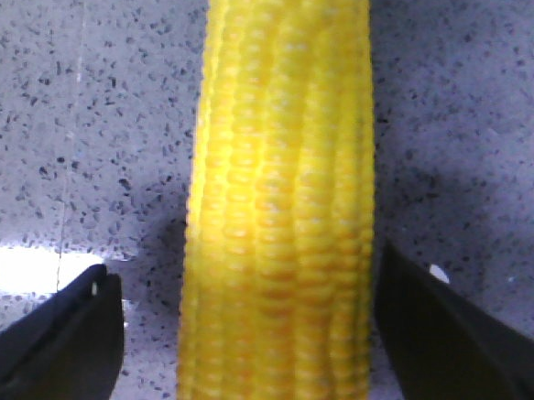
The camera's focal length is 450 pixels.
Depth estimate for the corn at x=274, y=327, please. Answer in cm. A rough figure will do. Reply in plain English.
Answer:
The range from the camera to the corn is 10 cm.
